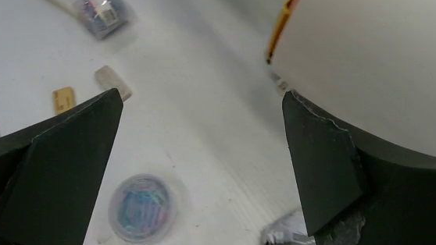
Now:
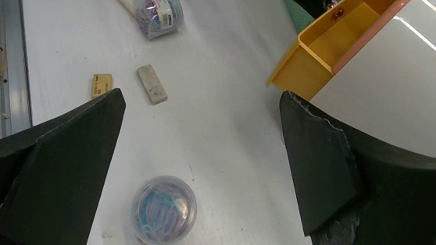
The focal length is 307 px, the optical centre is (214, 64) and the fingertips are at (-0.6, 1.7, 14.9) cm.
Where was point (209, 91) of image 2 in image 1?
[172, 75]
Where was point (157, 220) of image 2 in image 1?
[139, 218]
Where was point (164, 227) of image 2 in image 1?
[147, 222]
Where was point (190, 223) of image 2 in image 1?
[172, 212]
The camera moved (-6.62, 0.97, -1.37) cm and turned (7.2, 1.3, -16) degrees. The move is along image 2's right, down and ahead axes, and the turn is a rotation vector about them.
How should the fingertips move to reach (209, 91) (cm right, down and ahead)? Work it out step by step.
In image 1: (172, 75)
Lens distortion: small
With the camera's turn undone = (172, 75) rotated by (-7.2, -1.3, 16) degrees = (158, 100)
Shift in x = 158 − 209 = -51 px
Pixels from centre = 158 − 214 = -56 px
Depth = (focal length × move right − pixels from centre × move ahead) ÷ shift = (307 × (-6.62) − (-56) × (-1.37)) ÷ (-51) = (-2032.34 − 76.72) ÷ (-51) = -2109.06 ÷ (-51) = 41.4 cm
Right of the camera = (x − centre x) × depth ÷ focal length = (209 − 214) × 41.4 ÷ 307 = -0.7 cm
Down from the camera = (y − centre y) × depth ÷ focal length = (91 − 64) × 41.4 ÷ 307 = 3.6 cm
Offset = (right, down, depth) − fingertips = (-0.7, 3.6, 41.4) − (-0.6, 1.7, 14.9) = (-0.1, 1.9, 26.5) cm
If I closed now, would that point be between the fingertips? no
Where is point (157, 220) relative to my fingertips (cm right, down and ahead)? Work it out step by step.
In image 1: (139, 218)
Lens distortion: small
With the camera's turn undone = (139, 218) rotated by (-7.2, -1.3, 16) degrees = (78, 240)
Shift in x = 78 − 157 = -79 px
Pixels from centre = 78 − 214 = -136 px
Depth = (focal length × move right − pixels from centre × move ahead) ÷ shift = (307 × (-6.62) − (-136) × (-1.37)) ÷ (-79) = (-2032.34 − 186.32) ÷ (-79) = -2218.66 ÷ (-79) = 28.1 cm
Right of the camera = (x − centre x) × depth ÷ focal length = (157 − 214) × 28.1 ÷ 307 = -5.2 cm
Down from the camera = (y − centre y) × depth ÷ focal length = (220 − 64) × 28.1 ÷ 307 = 14.3 cm
Offset = (right, down, depth) − fingertips = (-5.2, 14.3, 28.1) − (-0.6, 1.7, 14.9) = (-4.6, 12.6, 13.2) cm
If I closed now, would that point be between the fingertips? no
